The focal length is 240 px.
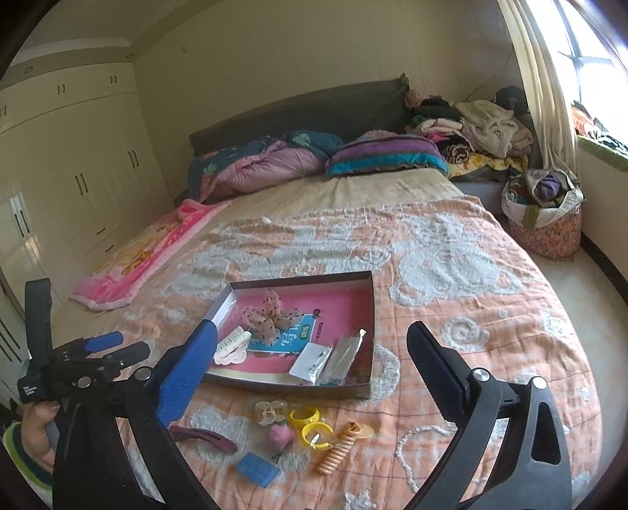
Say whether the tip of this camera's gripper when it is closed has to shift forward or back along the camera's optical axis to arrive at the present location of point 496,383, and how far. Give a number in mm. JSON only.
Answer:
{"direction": "back", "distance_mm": 73}

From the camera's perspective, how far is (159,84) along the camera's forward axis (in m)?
1.898

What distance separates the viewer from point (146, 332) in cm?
46.3

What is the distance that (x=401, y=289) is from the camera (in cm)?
41.2

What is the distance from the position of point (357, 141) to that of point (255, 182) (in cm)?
64.8

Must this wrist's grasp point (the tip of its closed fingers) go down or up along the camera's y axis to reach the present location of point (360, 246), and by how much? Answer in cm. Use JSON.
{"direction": "up", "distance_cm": 6.4}

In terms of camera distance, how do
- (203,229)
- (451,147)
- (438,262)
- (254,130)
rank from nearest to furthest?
1. (438,262)
2. (203,229)
3. (451,147)
4. (254,130)

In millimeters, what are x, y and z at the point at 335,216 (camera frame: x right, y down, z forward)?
(76, -132, 767)

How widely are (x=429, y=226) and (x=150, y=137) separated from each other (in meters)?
3.218

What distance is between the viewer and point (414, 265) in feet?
1.522

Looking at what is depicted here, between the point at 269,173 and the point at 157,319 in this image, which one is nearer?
the point at 157,319

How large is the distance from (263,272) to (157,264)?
530mm

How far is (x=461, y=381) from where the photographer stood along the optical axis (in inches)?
2.52

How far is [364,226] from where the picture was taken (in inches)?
26.10

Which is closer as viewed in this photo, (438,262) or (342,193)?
(438,262)

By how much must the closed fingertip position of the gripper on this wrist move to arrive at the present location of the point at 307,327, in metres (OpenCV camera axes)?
(-0.009, 0.079, 0.256)

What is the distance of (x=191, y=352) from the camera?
86mm

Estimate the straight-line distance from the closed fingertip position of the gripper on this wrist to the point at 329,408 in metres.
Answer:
0.204

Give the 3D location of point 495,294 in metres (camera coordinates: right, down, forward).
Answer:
(0.316, 0.065, 0.323)

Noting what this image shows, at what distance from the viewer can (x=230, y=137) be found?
6.733 ft

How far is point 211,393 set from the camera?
0.305 metres

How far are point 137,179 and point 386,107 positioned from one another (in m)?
2.720

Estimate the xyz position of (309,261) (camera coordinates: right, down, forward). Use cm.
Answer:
(-0.5, 1.0, 57.2)

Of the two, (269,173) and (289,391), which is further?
(269,173)

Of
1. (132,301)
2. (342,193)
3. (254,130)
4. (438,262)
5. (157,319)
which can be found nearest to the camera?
(438,262)

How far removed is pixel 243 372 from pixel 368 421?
0.201 metres

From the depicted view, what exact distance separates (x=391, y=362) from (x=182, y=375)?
28.6cm
